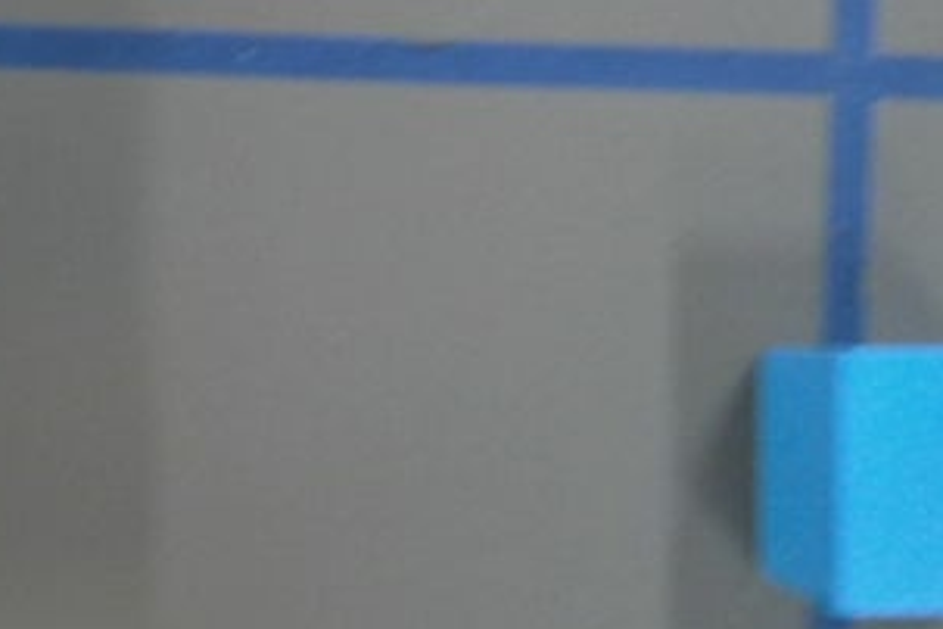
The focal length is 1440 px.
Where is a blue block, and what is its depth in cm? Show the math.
Pixel: (922, 481)
Opposite edges: (925, 347), (925, 614)
Span in pixels = 614 − 347 = 267 px
Physical span ≈ 5.1 cm
Depth = focal length × physical span ÷ span in pixels = 1440 × 5.1 ÷ 267 = 27.5 cm
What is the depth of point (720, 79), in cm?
32.7
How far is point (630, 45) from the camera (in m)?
0.33
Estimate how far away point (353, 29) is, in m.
0.33
